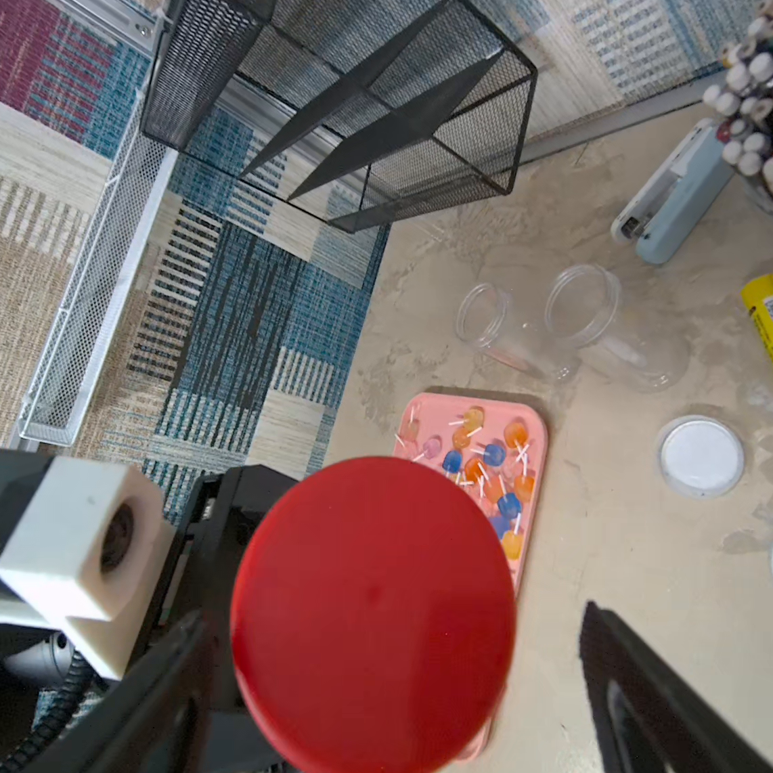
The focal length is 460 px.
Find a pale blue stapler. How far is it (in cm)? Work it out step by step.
Position in the image: (671, 203)
Edge pixels: (655, 173), (703, 213)
Apparent span = √((703 − 655)² + (213 − 173)²) = 62 px
Actual span ≈ 5.0 cm
Distance from the camera = focal length × actual span ÷ apparent span = 460 × 5.0 ÷ 62 = 37.1 cm
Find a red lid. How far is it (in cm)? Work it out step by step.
Position in the image: (373, 600)
Edge pixels: (231, 623), (514, 623)
Apparent span = 514 − 231 = 283 px
Actual span ≈ 6.0 cm
Distance from the camera = focal length × actual span ÷ apparent span = 460 × 6.0 ÷ 283 = 9.8 cm
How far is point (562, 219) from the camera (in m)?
0.489
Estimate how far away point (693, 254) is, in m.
0.371
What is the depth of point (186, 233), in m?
0.671
